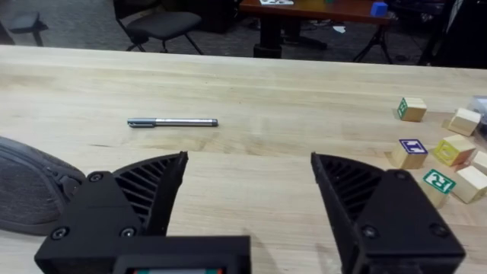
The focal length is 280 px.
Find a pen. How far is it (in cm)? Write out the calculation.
Location: (135, 122)
Edges: (128, 122), (218, 122)
Apparent size = 218 - 128 = 90 px
Physical size ≈ 14.2 cm
Distance from the camera = focal length × physical size / apparent size = 280 × 14.2 / 90 = 44.2 cm
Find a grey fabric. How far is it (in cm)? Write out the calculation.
Location: (163, 26)
Edges: (126, 26), (195, 26)
Apparent size = 195 - 126 = 69 px
Physical size ≈ 47.3 cm
Distance from the camera = focal length × physical size / apparent size = 280 × 47.3 / 69 = 191.9 cm
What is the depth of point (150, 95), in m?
0.513
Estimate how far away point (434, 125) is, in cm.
46.3
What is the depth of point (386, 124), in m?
0.462
